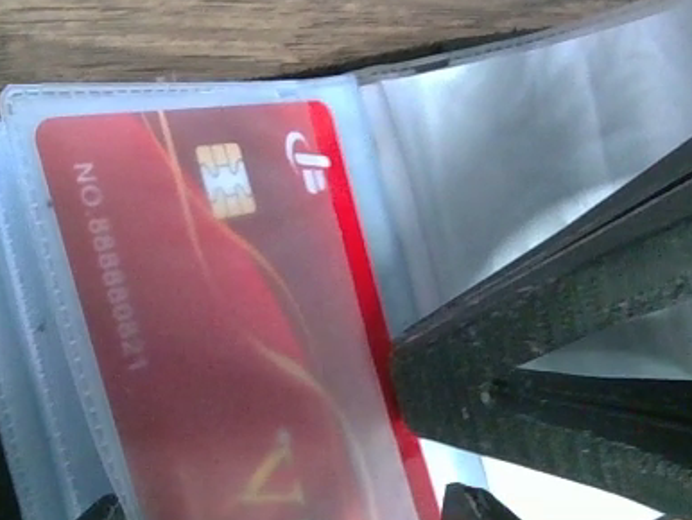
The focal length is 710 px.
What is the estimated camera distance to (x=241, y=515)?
0.09 m

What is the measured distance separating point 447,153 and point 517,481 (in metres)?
0.06

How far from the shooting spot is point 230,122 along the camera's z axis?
105 millimetres

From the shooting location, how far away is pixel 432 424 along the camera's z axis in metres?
0.11

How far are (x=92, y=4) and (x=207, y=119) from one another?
3.3 cm

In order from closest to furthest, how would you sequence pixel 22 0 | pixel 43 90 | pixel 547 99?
1. pixel 43 90
2. pixel 22 0
3. pixel 547 99

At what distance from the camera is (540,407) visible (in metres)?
0.11

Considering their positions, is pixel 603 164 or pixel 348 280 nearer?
pixel 348 280

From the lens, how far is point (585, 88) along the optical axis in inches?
5.62

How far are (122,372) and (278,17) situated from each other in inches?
2.93

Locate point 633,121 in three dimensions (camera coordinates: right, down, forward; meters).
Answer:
(0.058, -0.028, 0.147)

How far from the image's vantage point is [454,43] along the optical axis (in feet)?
0.48

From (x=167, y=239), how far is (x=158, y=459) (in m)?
0.03

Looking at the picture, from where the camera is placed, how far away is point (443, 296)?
5.06 inches

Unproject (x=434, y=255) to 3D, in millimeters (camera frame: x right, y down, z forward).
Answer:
(16, -1, 128)

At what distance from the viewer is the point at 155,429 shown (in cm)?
8.7

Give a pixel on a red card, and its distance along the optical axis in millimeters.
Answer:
[232, 379], 96 millimeters

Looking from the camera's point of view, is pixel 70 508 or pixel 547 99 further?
pixel 547 99
